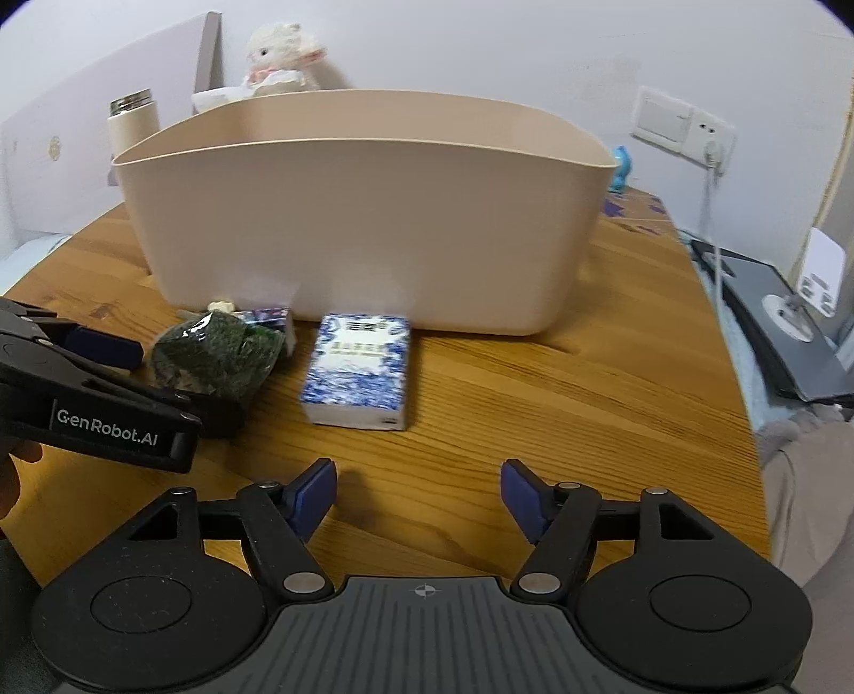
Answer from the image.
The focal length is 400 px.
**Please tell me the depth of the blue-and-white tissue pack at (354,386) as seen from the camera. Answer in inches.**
Approximately 7.1 in

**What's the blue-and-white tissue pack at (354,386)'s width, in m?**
Approximately 0.047 m

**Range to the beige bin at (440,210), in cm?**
Approximately 16.8 cm

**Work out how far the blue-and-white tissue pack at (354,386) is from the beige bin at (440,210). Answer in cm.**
Approximately 8.9 cm

